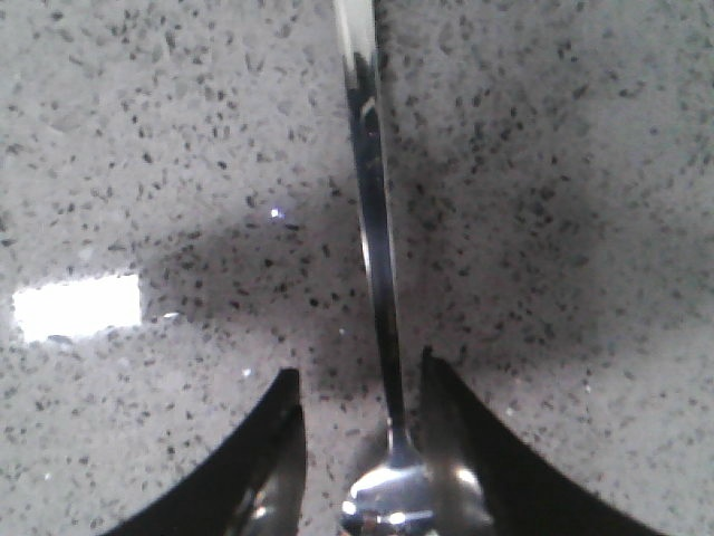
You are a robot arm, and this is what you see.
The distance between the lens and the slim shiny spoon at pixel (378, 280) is 13.4 cm.
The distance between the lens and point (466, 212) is 13.1 cm.
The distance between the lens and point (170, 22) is 11.8 cm.
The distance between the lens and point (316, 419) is 14.2 cm.
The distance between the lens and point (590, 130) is 12.8 cm.
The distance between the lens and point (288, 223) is 12.9 cm.
